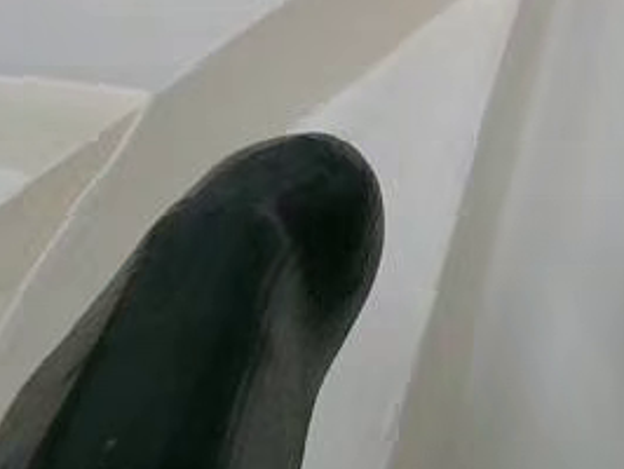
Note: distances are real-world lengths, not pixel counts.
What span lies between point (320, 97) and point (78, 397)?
0.508ft

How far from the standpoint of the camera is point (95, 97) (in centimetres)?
18.4

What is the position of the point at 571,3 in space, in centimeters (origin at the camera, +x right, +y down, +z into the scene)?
(6.0, -5.3, 21.1)

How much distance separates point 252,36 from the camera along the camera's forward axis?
0.202 metres

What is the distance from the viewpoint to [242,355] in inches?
2.68

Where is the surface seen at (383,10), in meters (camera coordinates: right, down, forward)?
(0.017, -0.052, 0.220)

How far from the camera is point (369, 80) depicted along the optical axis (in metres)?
0.219

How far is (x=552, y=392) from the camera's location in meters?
0.154

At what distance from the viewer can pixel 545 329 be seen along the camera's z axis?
0.523 feet

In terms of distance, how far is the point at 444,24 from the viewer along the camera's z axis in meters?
0.227

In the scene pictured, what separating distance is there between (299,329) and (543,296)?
0.093 m

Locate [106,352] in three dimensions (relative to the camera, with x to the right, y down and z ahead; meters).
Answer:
(-0.013, 0.007, 0.066)

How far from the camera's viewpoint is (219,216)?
0.079 m

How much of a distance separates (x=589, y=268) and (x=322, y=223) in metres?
0.089

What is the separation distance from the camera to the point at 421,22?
0.744 ft

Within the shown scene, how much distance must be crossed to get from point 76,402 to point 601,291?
116mm
